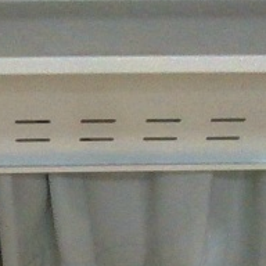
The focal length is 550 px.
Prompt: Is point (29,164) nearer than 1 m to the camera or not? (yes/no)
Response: Yes

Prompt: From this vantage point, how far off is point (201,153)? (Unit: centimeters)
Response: 85.6 cm

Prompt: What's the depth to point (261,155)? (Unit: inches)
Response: 34.7 in

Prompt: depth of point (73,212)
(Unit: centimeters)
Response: 86.0 cm

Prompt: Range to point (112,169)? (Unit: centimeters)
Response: 82.6 cm

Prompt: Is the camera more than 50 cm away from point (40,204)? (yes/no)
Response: Yes

